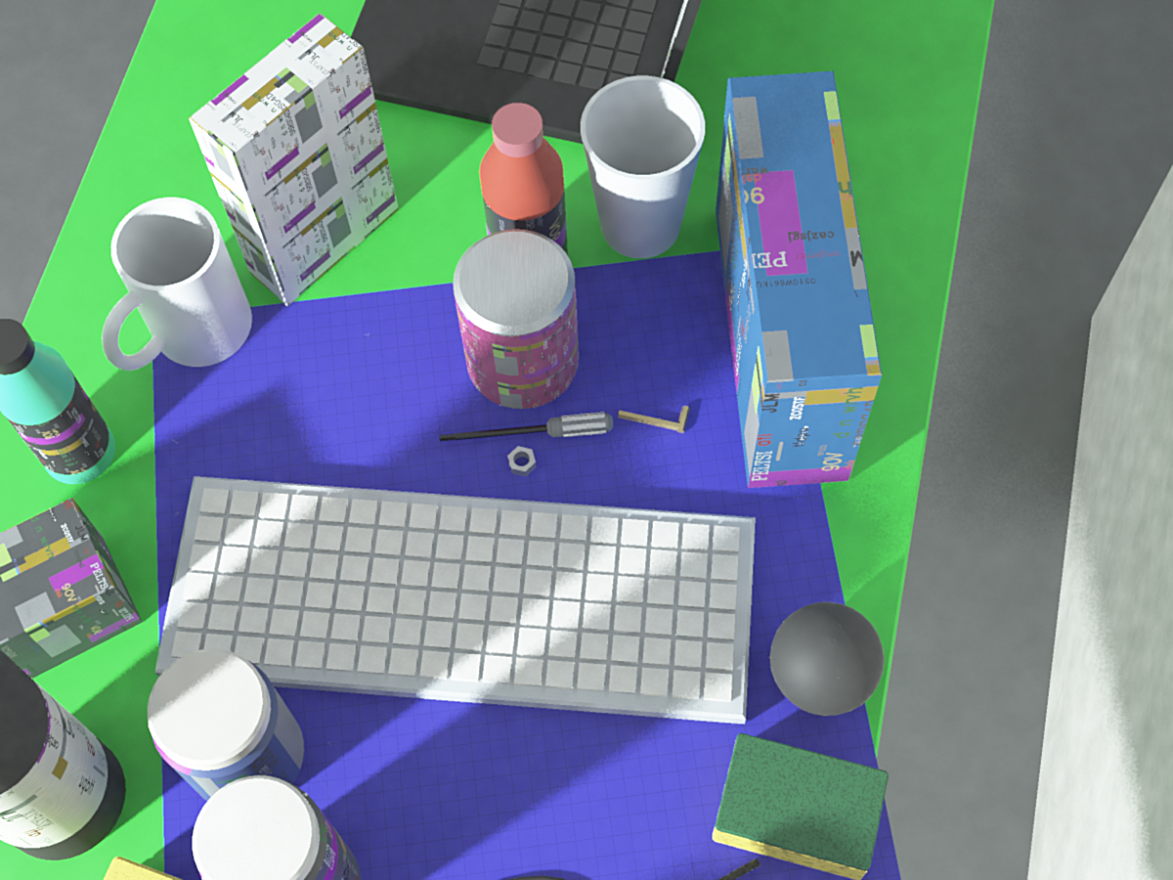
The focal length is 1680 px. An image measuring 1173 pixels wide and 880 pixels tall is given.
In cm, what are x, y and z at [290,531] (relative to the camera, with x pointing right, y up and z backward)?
(-18.5, -5.7, -105.0)

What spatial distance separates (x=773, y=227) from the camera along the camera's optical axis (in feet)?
3.213

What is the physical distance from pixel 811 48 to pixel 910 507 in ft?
1.192

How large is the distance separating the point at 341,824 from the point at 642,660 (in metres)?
0.203

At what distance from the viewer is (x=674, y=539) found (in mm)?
1044

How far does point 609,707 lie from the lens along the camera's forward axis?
100.4 cm

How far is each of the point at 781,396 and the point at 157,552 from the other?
1.342ft

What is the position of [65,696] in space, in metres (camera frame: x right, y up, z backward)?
(-0.319, -0.157, -1.026)

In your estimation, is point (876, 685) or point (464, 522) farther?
point (464, 522)

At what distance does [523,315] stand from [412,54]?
0.984 ft

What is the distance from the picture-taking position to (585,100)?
118.9cm

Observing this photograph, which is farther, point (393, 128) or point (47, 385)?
point (393, 128)

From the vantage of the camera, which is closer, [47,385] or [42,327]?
[47,385]

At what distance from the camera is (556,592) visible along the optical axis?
1031 mm

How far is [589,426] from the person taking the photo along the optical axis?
1.082 metres

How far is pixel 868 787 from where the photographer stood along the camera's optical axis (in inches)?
37.73

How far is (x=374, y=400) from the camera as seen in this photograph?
1106 millimetres

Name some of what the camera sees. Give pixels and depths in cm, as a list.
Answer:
- box (299, 157): 103.0 cm
- can (517, 318): 100.5 cm
